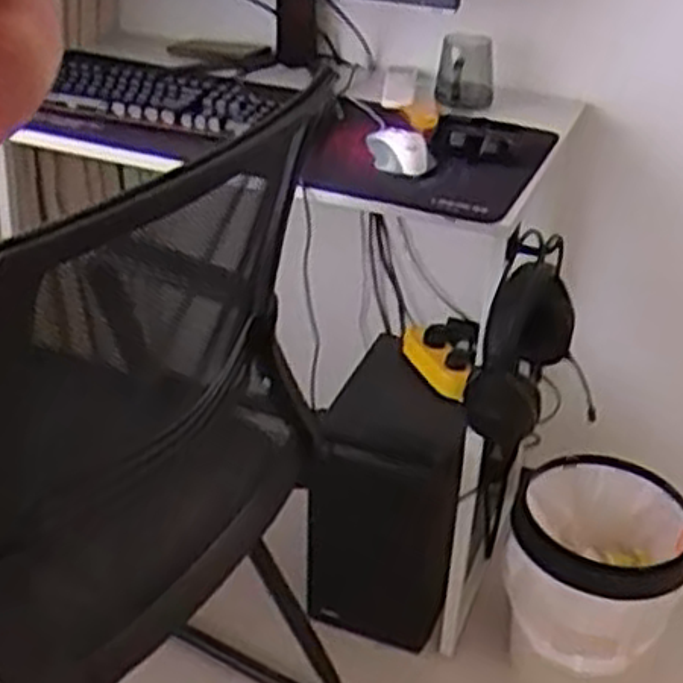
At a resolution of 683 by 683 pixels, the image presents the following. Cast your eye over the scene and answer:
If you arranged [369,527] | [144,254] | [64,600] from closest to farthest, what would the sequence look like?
[64,600] < [144,254] < [369,527]

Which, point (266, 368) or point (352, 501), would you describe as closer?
point (266, 368)

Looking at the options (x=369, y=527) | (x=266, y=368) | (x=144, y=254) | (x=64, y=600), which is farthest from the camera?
(x=369, y=527)

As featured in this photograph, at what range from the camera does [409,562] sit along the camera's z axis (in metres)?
1.460

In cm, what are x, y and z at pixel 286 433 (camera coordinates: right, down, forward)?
(-6.7, 11.1, 119.8)

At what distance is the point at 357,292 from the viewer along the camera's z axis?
5.951ft

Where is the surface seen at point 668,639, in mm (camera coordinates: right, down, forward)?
(509, 463, 1532)

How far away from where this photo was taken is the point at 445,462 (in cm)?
133.7

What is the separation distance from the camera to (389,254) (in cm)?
173.5

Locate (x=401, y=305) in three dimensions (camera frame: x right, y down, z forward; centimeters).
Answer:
(10.9, -6.5, 176.5)

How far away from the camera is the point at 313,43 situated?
1558mm

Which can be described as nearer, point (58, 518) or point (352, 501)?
point (58, 518)

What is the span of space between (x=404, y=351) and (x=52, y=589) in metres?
0.729

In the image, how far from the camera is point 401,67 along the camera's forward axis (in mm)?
1560

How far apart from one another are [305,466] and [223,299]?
9.02 inches

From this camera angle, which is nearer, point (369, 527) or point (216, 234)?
point (216, 234)

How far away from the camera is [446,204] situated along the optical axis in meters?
1.119

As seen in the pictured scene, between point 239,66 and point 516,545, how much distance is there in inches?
36.77

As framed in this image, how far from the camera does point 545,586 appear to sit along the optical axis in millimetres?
1330

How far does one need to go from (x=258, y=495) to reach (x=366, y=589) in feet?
1.301

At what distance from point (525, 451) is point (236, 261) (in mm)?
715

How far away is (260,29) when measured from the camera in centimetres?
160.5

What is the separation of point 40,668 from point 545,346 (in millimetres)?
758
